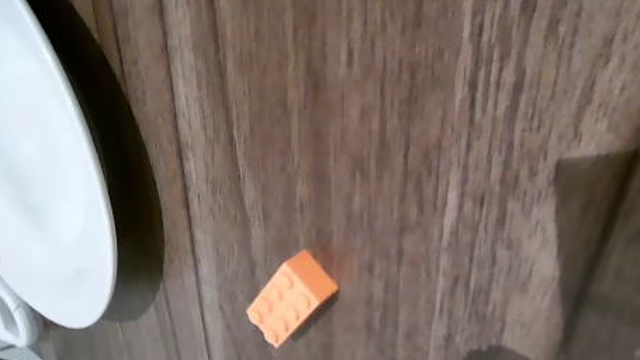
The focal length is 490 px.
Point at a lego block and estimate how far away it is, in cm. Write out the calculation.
Pixel: (291, 297)
Edges: (271, 278), (308, 318)
Span in the image = √((308 - 271)² + (318 - 278)²) = 54 px
Actual span ≈ 1.8 cm
Depth = focal length · actual span / span in the image = 490 · 1.8 / 54 = 16.3 cm
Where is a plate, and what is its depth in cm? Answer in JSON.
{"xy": [13, 161], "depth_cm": 26.3}
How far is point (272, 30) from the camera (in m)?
0.137
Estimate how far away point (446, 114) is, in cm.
11.4
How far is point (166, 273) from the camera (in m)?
0.224
